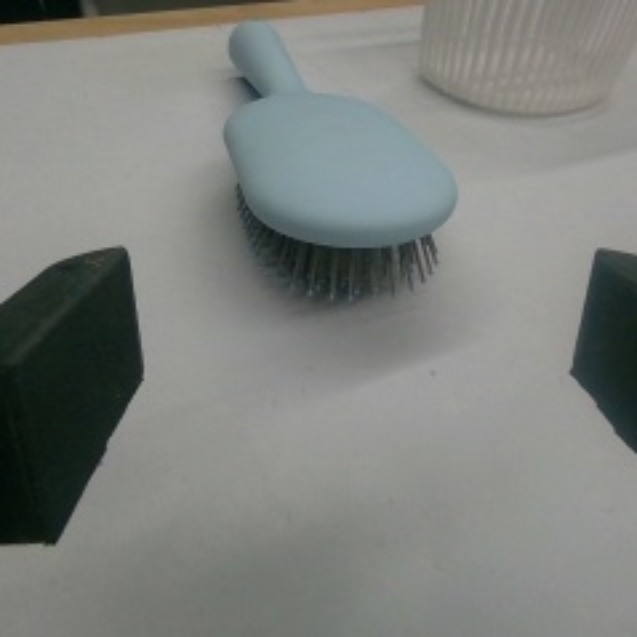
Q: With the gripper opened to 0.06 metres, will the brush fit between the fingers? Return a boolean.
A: false
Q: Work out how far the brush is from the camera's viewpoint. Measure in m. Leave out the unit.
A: 0.174
